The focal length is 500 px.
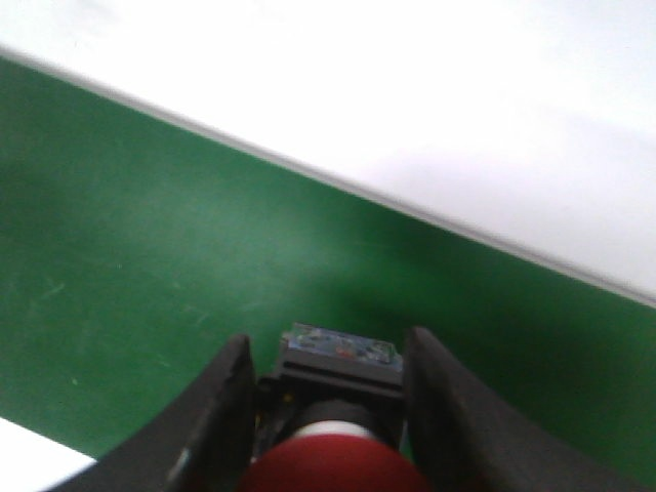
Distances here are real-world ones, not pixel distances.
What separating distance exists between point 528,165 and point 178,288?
0.183 metres

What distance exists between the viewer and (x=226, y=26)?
26.7 cm

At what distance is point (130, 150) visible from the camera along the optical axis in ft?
0.717

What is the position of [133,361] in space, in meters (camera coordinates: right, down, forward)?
(-0.085, 0.057, 0.226)

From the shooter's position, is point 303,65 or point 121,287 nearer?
point 121,287

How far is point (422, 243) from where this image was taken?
0.674ft

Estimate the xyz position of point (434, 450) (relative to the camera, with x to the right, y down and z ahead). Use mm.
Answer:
(20, 39, 91)

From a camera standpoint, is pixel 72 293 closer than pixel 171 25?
Yes

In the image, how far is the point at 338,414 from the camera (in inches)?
3.78

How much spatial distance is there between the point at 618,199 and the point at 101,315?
0.840ft

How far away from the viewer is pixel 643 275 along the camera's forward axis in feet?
0.848

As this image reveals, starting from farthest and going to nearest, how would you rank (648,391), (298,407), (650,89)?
(650,89), (648,391), (298,407)

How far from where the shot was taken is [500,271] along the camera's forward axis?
0.203 metres

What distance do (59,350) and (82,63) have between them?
5.81 inches

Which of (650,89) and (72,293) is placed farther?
(650,89)

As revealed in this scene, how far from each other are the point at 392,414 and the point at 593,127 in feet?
0.706

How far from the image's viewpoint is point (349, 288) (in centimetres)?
21.1

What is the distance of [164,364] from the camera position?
8.83 inches

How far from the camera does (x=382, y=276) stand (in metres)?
0.209

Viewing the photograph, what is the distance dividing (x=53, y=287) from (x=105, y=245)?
0.031 metres

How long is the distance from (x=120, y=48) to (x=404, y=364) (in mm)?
236

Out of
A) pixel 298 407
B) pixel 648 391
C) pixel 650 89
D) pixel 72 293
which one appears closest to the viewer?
pixel 298 407

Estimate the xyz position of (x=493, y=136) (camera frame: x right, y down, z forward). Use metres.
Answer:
(0.087, -0.050, 0.263)
